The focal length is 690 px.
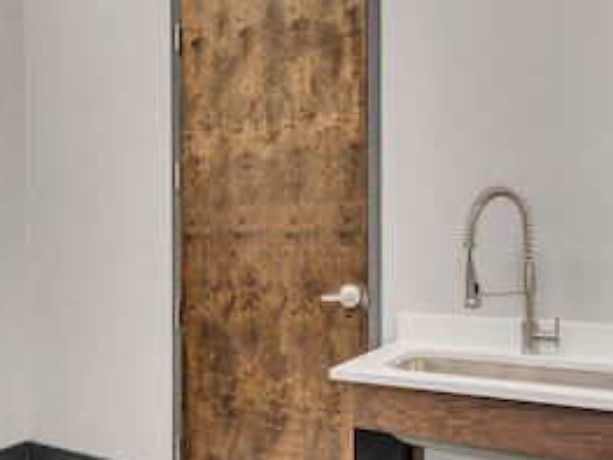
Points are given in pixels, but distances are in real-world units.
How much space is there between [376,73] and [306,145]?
1.29 ft

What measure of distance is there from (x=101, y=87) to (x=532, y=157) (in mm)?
2029

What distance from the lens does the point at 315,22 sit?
9.13ft

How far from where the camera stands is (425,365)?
2447 millimetres

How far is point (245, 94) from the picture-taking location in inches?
115

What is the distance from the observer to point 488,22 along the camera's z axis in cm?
250

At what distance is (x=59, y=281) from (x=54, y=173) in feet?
1.81

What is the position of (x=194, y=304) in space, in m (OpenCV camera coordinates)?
(-0.51, 0.34, 3.07)

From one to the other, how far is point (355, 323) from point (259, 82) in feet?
3.50

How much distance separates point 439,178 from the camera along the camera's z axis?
2580 mm

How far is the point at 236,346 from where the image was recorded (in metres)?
2.96

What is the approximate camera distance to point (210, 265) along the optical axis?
302 centimetres

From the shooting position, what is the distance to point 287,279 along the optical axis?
2.86 m

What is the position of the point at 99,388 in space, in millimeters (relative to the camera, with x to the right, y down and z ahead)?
(-1031, 783, 3321)

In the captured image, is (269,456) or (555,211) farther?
(269,456)

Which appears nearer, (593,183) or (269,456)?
(593,183)

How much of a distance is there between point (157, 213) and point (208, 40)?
0.81m

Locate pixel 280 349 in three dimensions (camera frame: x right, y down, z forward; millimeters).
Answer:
(-116, 495, 2869)

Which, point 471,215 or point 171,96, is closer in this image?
point 471,215

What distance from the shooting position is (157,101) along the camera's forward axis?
10.3 ft

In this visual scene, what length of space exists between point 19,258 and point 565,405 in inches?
109
